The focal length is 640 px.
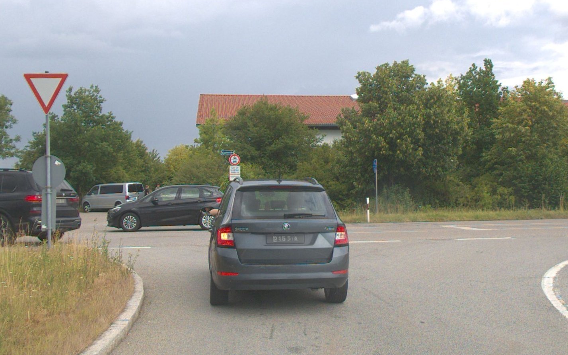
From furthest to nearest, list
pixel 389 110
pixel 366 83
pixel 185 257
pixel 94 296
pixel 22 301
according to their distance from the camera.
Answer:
pixel 366 83 → pixel 389 110 → pixel 185 257 → pixel 94 296 → pixel 22 301

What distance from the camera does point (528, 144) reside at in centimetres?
3642

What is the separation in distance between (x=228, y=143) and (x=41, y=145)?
16.7 meters

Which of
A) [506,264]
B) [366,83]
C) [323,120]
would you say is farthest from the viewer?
[323,120]

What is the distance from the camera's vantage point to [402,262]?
1138cm

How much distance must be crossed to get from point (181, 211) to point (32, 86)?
10854mm

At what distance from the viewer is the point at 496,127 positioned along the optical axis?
37.8 meters

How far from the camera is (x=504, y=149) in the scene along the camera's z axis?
3809 cm

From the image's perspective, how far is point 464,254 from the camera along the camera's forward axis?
12439 mm

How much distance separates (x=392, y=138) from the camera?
34.3 m

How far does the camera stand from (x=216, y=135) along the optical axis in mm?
46598

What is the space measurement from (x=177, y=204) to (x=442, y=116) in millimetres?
17618

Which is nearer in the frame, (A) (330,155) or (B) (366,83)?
(B) (366,83)

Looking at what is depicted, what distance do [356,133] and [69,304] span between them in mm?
28892

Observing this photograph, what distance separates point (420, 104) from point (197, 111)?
25.4 m

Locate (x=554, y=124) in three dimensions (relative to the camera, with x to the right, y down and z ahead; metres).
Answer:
(15.70, -2.95, 36.51)

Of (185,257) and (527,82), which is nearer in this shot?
(185,257)

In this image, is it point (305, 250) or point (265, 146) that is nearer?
point (305, 250)

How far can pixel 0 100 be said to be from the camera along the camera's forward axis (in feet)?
114

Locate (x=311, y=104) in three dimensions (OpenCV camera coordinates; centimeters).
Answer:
(259, -661, 6066)

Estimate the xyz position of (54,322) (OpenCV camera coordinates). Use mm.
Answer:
(-2110, 1273, 6039)

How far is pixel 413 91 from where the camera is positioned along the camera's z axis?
37.1m

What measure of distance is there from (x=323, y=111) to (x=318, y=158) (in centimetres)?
1638
